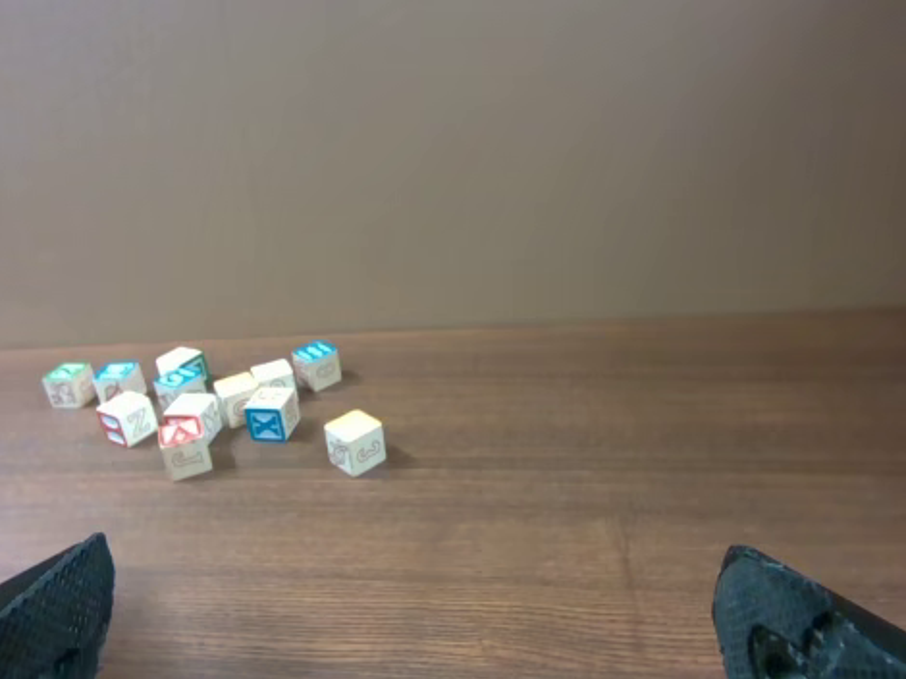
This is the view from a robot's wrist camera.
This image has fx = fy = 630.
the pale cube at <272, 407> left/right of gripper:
left
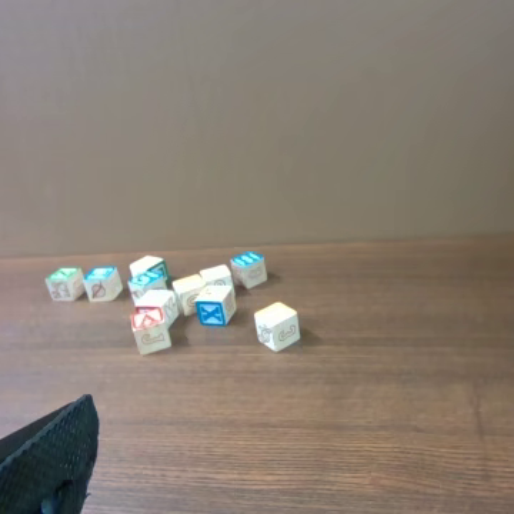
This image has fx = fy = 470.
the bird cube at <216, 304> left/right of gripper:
left
